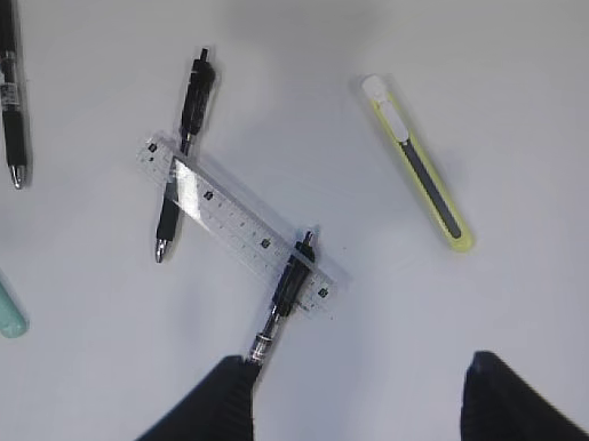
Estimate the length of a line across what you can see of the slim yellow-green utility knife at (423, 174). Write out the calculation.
Real size ≈ 12.9 cm
Edge pixels: (369, 76), (466, 251)
Size in the image = sqrt((466 - 369)^2 + (251 - 76)^2) = 200 px
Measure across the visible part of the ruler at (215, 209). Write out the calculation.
Real size ≈ 16.3 cm
Edge pixels: (139, 150), (330, 300)
Size in the image = sqrt((330 - 139)^2 + (300 - 150)^2) = 243 px
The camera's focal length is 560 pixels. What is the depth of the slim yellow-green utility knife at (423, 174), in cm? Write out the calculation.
Depth = focal length * real size / size in the image = 560 * 12.9 / 200 = 36.1 cm
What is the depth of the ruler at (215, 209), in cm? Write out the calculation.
Depth = focal length * real size / size in the image = 560 * 16.3 / 243 = 37.6 cm
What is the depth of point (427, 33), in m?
0.37
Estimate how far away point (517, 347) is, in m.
0.36
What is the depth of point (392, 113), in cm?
36.0
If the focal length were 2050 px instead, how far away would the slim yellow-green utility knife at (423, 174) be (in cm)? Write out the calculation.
Depth = focal length * real size / size in the image = 2050 * 12.9 / 200 = 132.2 cm
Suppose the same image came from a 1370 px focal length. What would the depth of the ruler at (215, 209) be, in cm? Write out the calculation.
Depth = focal length * real size / size in the image = 1370 * 16.3 / 243 = 91.9 cm
